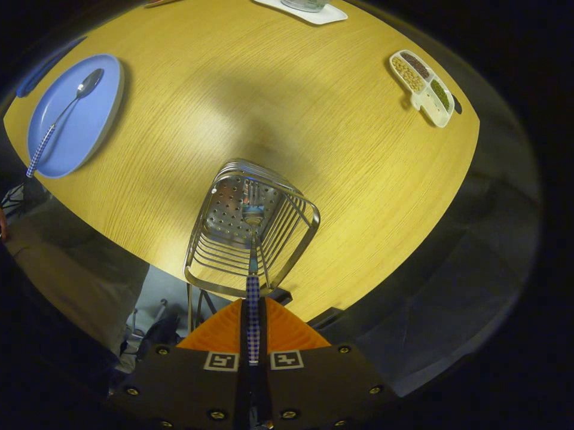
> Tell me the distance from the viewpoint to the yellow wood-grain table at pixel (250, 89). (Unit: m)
approx. 0.17 m
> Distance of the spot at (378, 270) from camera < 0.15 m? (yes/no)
no
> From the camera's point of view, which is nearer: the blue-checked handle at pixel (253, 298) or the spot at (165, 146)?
the blue-checked handle at pixel (253, 298)
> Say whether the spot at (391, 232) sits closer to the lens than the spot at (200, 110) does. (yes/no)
no
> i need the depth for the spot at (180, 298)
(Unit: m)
approx. 0.97 m
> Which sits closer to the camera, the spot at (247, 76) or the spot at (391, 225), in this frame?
the spot at (247, 76)
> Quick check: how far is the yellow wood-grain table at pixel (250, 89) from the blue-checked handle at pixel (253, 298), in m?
approx. 0.23 m
